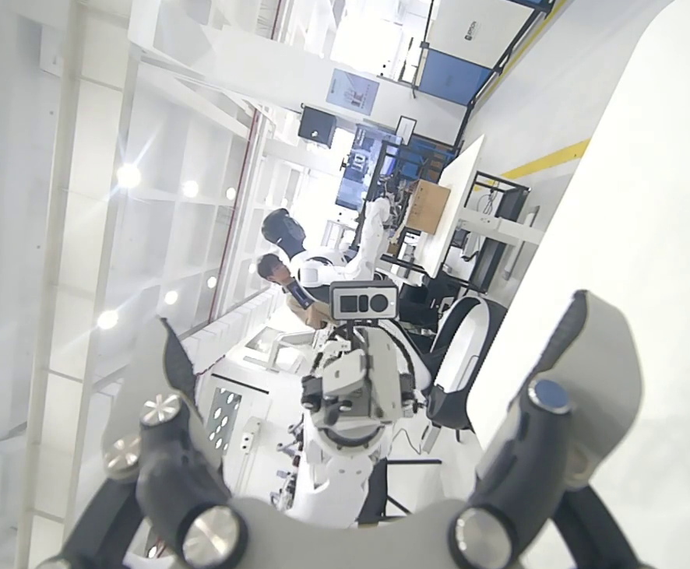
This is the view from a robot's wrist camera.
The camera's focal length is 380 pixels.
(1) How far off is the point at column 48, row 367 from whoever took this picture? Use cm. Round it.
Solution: 363 cm
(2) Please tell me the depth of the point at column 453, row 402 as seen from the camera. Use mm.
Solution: 1758 mm
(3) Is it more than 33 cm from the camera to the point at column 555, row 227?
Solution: yes
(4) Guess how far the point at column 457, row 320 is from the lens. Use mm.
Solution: 1905 mm
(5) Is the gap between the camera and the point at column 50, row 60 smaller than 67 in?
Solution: no
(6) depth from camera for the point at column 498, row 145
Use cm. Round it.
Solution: 310 cm
